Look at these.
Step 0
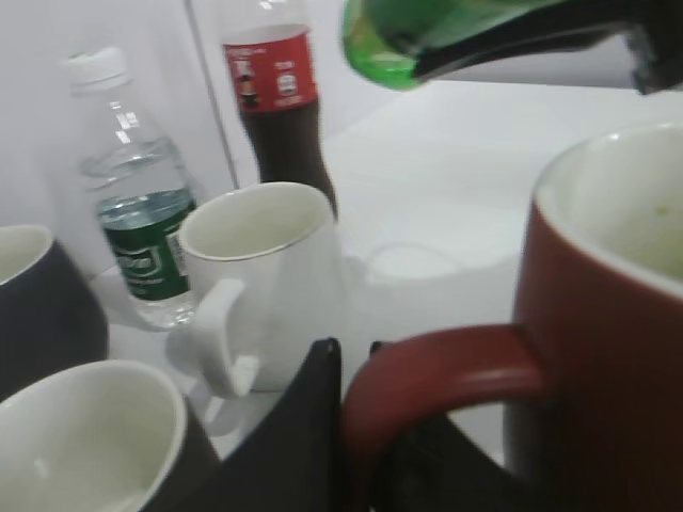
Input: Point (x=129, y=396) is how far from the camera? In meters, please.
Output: It's 0.197m away.
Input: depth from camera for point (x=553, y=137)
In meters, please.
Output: Maybe 0.531m.
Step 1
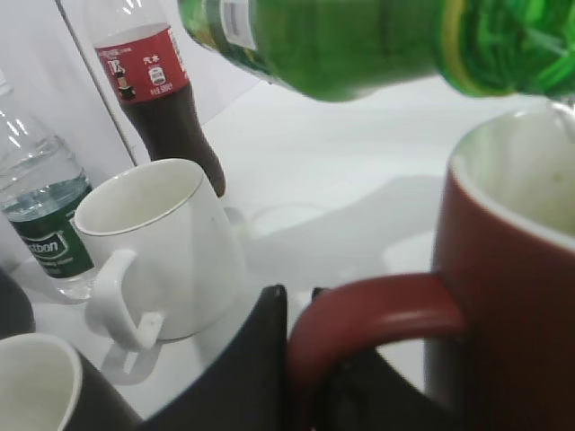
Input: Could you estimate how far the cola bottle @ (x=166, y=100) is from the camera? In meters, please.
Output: Somewhere near 0.356m.
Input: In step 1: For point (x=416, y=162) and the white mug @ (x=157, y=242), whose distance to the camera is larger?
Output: It would be point (x=416, y=162).
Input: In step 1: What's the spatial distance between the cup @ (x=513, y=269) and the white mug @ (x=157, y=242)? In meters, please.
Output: The distance is about 0.213m.
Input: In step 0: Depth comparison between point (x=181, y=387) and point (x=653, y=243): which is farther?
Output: The farther one is point (x=181, y=387).
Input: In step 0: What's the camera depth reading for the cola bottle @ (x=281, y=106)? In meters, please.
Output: Close to 0.357m.
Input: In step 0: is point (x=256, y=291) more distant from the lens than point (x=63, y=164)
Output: no
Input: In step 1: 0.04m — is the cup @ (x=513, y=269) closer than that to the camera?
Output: no
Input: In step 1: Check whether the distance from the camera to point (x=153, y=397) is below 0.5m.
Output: yes
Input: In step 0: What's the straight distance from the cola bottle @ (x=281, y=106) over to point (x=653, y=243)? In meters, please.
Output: Approximately 0.288m.
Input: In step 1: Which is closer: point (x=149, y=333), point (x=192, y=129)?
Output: I'd say point (x=149, y=333).
